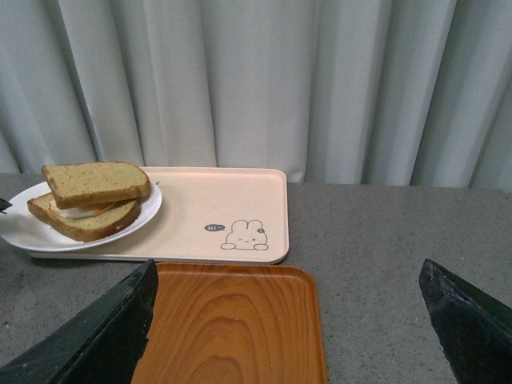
jaw tip to the orange-brown tray at pixel (230, 324) distance:
28.1cm.
